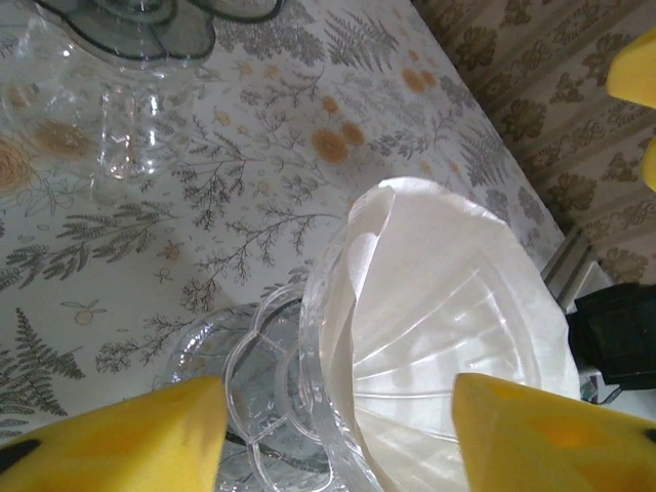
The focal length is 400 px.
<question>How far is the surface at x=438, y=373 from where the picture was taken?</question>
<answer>Looks like 169 mm.</answer>
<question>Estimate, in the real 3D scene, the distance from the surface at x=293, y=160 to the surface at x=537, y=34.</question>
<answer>I'd say 471 mm.</answer>
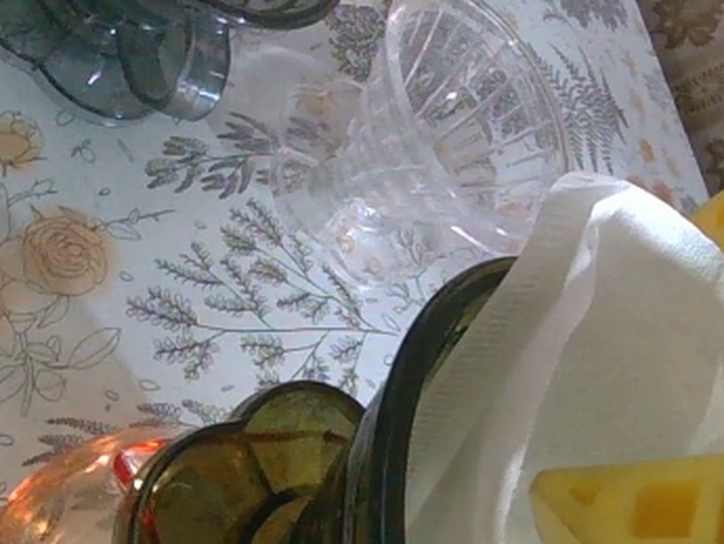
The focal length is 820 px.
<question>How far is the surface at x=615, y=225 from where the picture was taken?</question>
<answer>Looks like 131 mm.</answer>
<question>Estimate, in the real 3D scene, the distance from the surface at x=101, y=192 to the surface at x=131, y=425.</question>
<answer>I'd say 79 mm.</answer>
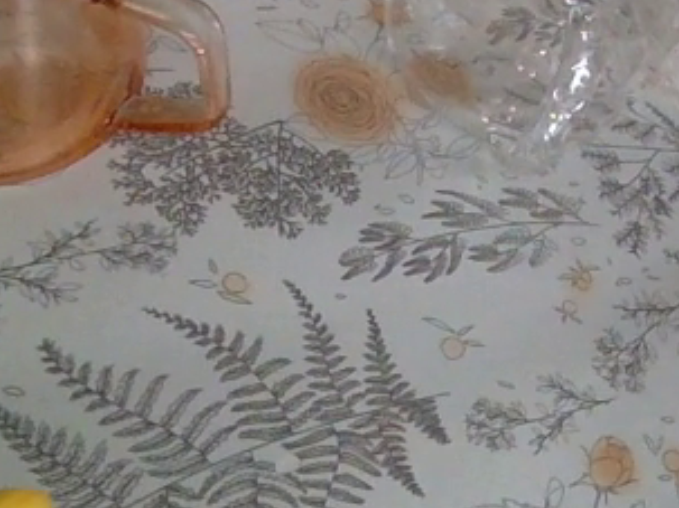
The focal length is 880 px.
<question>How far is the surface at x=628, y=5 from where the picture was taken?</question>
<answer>Looks like 283 mm.</answer>
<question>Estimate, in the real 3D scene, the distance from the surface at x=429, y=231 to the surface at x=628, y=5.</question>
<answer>I'd say 105 mm.</answer>
